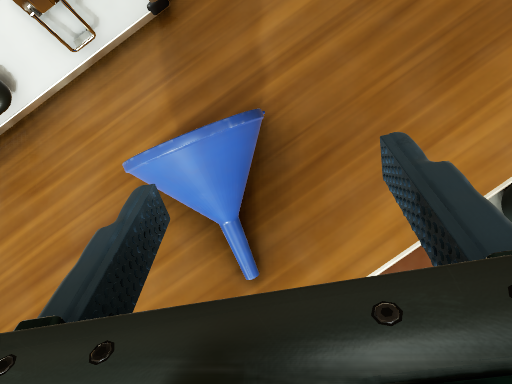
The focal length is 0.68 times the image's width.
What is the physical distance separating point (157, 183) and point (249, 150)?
0.232 feet

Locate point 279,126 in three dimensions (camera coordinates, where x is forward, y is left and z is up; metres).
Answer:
(0.324, -0.022, 0.060)

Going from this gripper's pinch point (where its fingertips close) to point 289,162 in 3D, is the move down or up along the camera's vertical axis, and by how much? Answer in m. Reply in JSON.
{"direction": "up", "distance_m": 0.021}

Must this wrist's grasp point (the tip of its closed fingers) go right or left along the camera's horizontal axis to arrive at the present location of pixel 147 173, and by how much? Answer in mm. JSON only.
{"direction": "left", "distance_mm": 80}

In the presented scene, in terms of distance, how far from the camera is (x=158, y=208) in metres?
0.152

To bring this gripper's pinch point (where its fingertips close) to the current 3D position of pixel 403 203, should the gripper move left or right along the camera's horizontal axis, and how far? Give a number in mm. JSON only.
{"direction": "right", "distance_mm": 46}

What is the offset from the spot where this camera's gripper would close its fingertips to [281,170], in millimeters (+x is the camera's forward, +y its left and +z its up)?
(163, -18, 14)

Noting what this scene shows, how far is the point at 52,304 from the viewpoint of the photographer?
0.099 metres

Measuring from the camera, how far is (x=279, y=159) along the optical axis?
12.53 inches

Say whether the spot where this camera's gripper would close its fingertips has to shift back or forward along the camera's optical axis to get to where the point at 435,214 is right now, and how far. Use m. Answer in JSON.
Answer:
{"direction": "back", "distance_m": 0.059}

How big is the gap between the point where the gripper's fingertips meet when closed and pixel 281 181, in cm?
16.3

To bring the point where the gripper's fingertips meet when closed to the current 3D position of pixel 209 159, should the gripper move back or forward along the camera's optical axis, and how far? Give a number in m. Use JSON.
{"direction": "forward", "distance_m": 0.084}

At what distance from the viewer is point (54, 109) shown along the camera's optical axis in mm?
374

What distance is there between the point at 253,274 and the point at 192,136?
0.129 m

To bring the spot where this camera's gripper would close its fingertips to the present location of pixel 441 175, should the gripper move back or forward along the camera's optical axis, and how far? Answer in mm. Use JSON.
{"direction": "back", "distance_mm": 47}

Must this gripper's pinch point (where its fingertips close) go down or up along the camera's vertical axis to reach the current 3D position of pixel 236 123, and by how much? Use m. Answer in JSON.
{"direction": "up", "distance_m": 0.040}

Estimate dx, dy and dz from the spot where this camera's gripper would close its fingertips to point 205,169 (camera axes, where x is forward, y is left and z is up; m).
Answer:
(0.087, 0.039, 0.010)

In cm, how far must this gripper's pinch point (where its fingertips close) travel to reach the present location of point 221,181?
10.4

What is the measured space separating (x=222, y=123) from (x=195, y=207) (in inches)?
2.91

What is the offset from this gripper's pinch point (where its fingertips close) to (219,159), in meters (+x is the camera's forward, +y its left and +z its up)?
(0.087, 0.030, 0.017)
